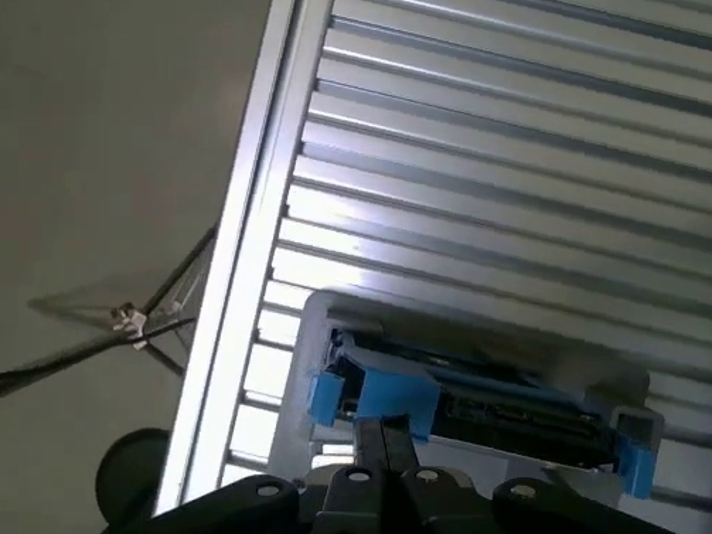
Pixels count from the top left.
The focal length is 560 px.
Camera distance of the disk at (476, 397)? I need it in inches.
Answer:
The depth is 8.0 in.
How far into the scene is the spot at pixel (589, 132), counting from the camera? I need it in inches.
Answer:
Its depth is about 14.0 in.
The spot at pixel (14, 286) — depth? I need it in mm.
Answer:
1118 mm.
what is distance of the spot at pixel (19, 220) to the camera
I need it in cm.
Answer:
112.1 cm.
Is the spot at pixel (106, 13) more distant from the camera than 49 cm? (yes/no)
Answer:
Yes.
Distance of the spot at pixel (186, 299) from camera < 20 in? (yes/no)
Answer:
No.
